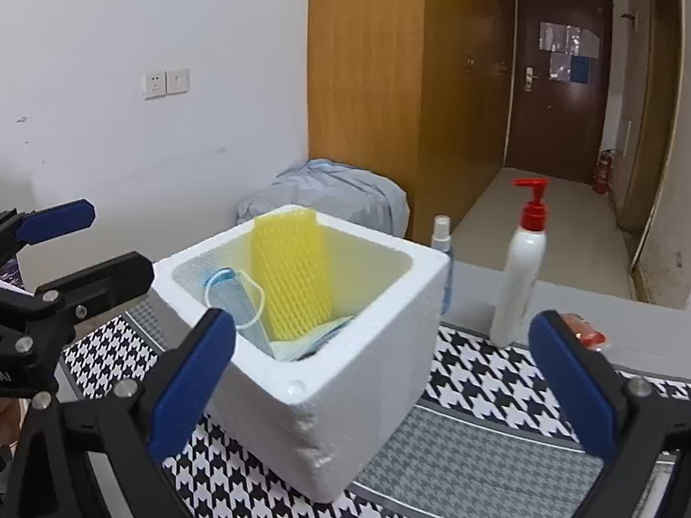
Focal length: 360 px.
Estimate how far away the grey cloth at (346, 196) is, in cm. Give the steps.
Physical size ≈ 62.4 cm
Edge pixels: (263, 189), (406, 202)
Size in the image = √((406 − 263)² + (202 − 189)²) = 144 px
Depth = focal length × physical size ÷ size in the image = 360 × 62.4 ÷ 144 = 156.0 cm
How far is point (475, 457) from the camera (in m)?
0.253
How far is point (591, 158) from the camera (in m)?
3.279
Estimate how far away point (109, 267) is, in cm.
10.6
